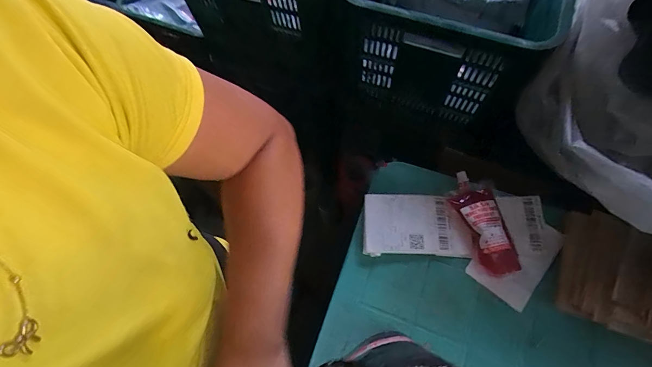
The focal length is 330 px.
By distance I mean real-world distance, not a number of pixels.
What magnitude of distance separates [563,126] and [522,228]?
0.590 ft

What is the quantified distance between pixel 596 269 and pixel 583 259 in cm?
2.0

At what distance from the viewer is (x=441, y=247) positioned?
54.9 cm

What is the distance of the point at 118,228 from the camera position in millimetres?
173

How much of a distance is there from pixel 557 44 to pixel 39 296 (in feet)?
2.02

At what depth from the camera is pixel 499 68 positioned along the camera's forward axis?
538 mm

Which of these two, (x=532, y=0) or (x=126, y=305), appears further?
(x=532, y=0)

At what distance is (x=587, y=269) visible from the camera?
0.48 m

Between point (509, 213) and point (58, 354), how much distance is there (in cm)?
59.6

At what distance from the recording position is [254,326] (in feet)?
0.92

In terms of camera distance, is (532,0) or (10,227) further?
(532,0)

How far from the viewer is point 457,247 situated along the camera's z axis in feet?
1.80

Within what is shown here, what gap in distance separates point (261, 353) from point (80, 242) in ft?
0.57

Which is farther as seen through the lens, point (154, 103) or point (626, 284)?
point (626, 284)

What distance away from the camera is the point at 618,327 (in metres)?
0.44

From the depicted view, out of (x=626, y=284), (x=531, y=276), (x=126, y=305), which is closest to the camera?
(x=126, y=305)

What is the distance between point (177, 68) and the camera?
0.22 meters

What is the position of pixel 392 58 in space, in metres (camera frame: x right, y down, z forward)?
(0.126, -0.239, 0.625)

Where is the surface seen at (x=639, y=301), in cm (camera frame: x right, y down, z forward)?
(41.1, 15.5, 43.0)

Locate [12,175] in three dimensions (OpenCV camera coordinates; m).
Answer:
(-0.130, -0.003, 0.136)

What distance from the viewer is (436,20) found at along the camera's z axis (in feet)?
1.64

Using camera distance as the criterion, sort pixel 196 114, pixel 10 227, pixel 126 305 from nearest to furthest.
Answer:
pixel 10 227 → pixel 126 305 → pixel 196 114

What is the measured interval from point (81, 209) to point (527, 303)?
1.923 ft
